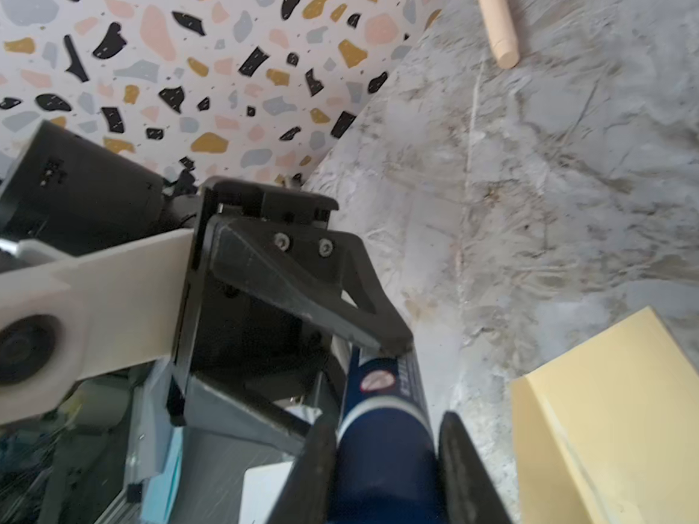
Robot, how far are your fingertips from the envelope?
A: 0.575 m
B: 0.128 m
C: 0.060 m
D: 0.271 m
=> D
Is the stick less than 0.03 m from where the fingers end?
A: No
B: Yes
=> B
